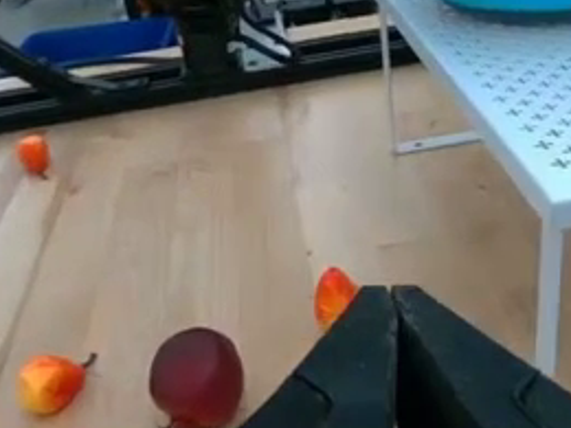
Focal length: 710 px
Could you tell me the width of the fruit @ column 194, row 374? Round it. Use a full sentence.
From the image, the width of the fruit @ column 194, row 374 is estimated at 4 cm.
